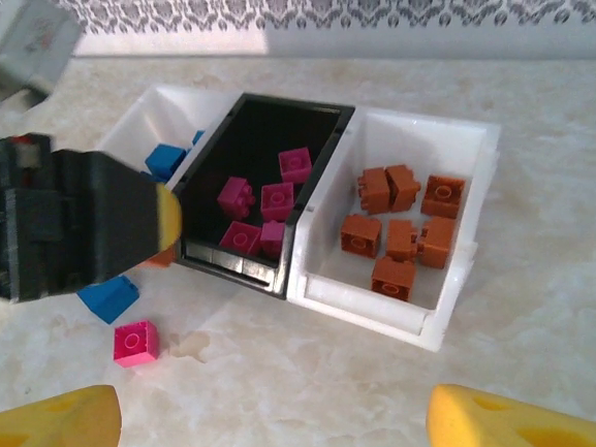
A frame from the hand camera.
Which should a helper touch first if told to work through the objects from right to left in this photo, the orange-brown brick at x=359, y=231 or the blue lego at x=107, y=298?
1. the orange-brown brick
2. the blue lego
1
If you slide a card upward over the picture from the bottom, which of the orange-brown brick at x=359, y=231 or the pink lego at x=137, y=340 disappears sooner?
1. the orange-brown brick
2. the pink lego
2
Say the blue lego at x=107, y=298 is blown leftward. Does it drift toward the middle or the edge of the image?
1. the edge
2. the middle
1
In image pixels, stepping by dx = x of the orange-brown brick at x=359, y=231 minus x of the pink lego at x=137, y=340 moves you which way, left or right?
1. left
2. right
2
